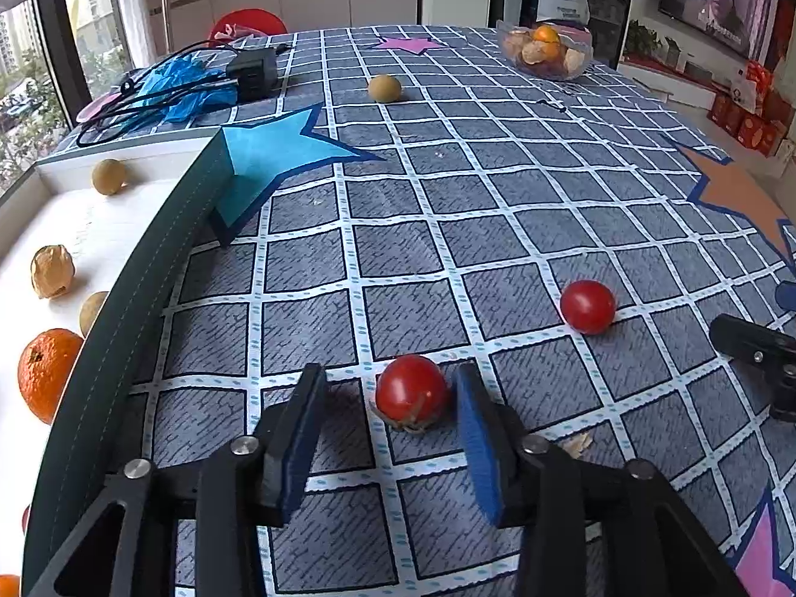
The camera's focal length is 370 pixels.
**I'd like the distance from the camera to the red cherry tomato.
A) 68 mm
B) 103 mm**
B

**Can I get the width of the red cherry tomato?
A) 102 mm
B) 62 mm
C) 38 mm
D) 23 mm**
D

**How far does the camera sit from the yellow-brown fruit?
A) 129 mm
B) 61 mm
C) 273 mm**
C

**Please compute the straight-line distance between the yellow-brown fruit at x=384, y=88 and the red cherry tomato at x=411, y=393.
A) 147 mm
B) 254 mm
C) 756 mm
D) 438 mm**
B

